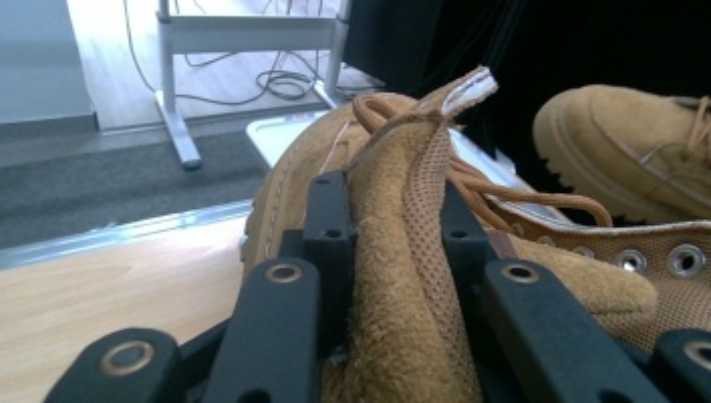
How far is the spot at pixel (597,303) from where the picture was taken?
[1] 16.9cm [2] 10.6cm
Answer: 2
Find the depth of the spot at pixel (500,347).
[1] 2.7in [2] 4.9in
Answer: 1
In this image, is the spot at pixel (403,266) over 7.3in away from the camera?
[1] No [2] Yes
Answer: 1
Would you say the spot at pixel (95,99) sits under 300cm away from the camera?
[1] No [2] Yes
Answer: 2
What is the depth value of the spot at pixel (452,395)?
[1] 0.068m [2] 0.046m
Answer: 1
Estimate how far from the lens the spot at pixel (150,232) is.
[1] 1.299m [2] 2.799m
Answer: 1
